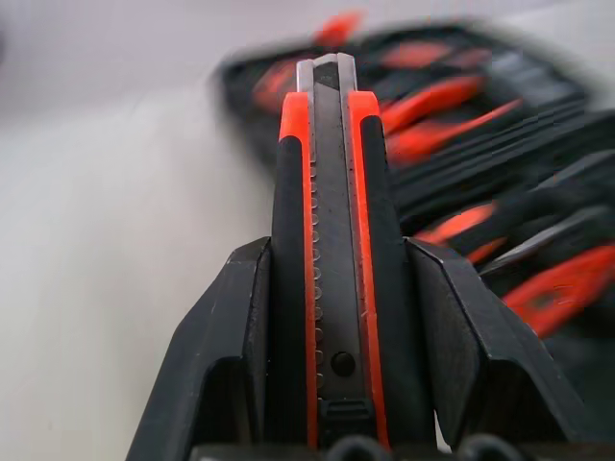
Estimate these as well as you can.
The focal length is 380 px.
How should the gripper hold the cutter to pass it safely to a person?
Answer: Blade retracted, handle towards the person
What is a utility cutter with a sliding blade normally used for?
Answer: It is used for cutting things like cardboard, paper or tape.
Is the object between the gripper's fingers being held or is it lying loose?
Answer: Being held
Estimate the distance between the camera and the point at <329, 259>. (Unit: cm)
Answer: ~8.4 cm
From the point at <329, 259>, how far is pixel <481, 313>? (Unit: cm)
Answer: ~3.4 cm
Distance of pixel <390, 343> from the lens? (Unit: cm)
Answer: ~7.3 cm
